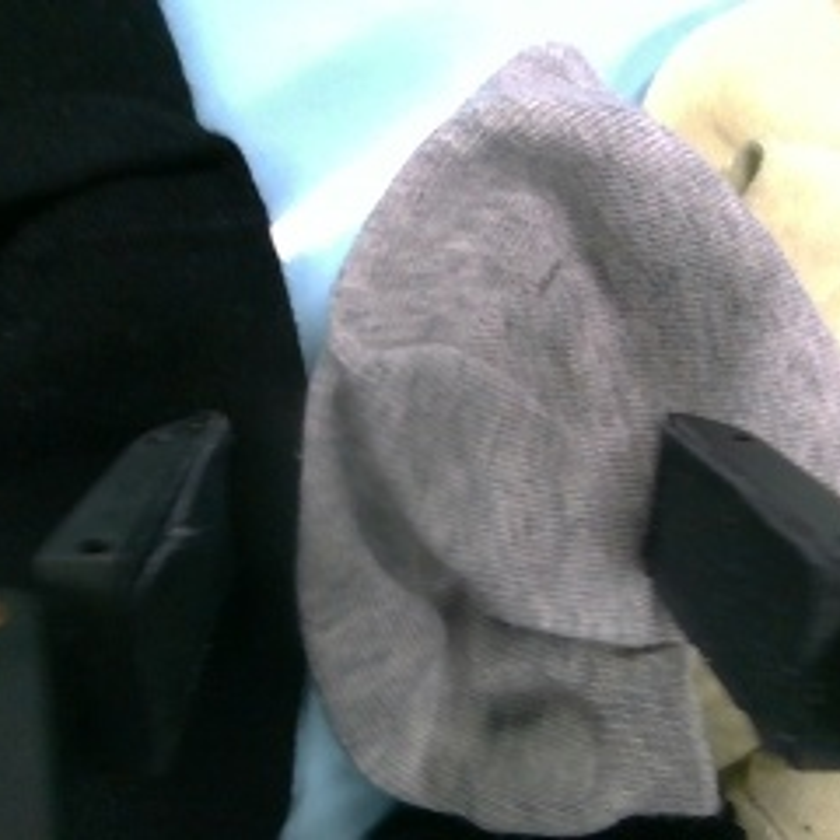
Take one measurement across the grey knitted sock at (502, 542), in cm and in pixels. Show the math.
Real span ≈ 7.7 cm
Endpoints: (331, 711), (784, 264)
Apparent span = √((784 − 331)² + (711 − 264)²) = 636 px
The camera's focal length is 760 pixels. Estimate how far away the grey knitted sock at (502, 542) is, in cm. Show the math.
Distance = focal length × real span / apparent span = 760 × 7.7 / 636 = 9.2 cm
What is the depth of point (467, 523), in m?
0.086
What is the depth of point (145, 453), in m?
0.084
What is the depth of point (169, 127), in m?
0.095
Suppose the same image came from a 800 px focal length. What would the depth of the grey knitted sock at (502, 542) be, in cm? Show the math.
Distance = focal length × real span / apparent span = 800 × 7.7 / 636 = 9.7 cm
